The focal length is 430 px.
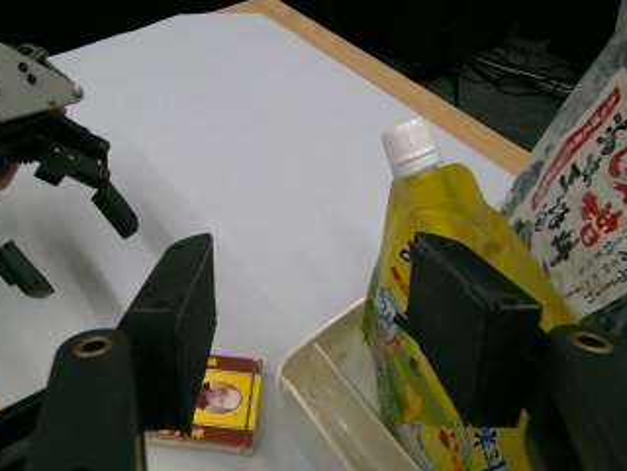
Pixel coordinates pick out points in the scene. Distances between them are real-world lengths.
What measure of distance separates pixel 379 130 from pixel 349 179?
92 mm

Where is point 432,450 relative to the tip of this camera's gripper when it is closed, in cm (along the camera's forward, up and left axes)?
(10.7, -10.2, -6.1)

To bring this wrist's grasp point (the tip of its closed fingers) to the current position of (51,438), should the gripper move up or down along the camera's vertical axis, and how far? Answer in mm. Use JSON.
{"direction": "down", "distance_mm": 17}

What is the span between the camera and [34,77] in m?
0.232

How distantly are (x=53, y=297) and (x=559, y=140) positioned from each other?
385mm

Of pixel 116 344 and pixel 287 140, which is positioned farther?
pixel 287 140

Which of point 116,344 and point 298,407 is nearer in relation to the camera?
point 116,344

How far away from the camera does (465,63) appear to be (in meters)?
1.900

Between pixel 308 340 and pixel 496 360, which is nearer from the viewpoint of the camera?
pixel 496 360

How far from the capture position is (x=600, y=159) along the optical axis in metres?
0.224

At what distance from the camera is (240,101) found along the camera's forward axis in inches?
20.54

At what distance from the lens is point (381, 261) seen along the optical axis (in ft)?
0.835

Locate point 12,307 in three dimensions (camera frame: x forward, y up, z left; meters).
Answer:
(0.330, -0.059, 0.249)

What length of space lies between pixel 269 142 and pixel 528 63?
6.107 ft

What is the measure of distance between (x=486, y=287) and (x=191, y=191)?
38.4cm

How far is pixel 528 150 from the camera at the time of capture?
159.7 centimetres

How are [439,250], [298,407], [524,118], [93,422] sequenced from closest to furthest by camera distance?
1. [93,422]
2. [439,250]
3. [298,407]
4. [524,118]

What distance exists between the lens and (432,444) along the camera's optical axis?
22.0 cm

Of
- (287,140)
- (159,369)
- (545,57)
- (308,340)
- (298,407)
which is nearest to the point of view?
(159,369)

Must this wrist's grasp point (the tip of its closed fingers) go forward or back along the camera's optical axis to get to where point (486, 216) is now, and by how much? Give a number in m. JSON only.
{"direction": "forward", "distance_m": 0.038}

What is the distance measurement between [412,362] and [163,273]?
0.181m

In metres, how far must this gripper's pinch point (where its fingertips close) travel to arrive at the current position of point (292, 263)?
0.270

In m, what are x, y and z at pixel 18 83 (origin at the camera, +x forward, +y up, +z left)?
(0.224, 0.085, 0.166)

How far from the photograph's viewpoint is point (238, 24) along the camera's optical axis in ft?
2.098

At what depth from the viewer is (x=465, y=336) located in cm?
7.9

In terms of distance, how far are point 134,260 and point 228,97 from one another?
25.6 cm

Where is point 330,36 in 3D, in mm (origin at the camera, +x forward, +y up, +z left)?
(667, 310, -25)
